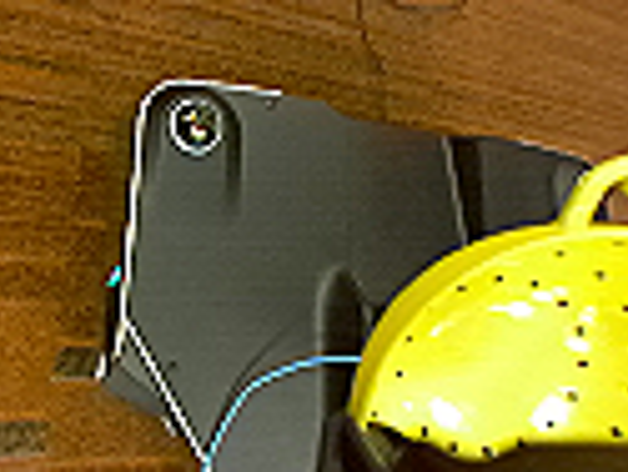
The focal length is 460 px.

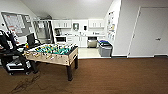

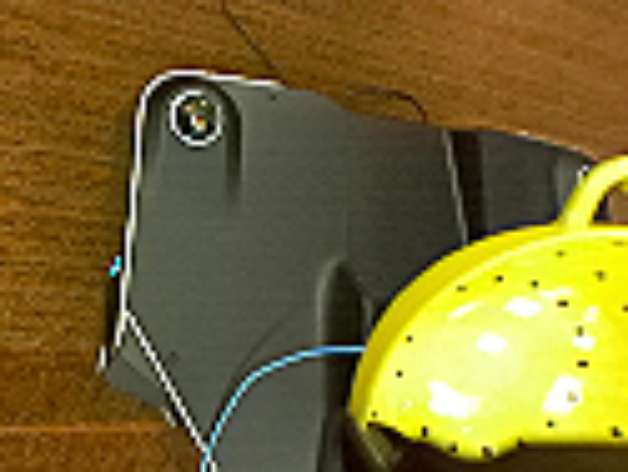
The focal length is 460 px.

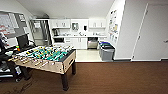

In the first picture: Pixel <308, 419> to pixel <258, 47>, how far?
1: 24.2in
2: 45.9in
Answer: 1: 24.2in
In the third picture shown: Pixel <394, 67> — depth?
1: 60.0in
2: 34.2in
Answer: 2: 34.2in
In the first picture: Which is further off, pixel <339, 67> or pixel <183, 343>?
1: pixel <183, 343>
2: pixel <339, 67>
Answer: 2: pixel <339, 67>
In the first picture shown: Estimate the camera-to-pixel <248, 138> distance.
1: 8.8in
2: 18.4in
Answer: 2: 18.4in
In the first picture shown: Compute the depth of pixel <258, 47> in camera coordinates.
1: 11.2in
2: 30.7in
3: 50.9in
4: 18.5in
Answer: 2: 30.7in
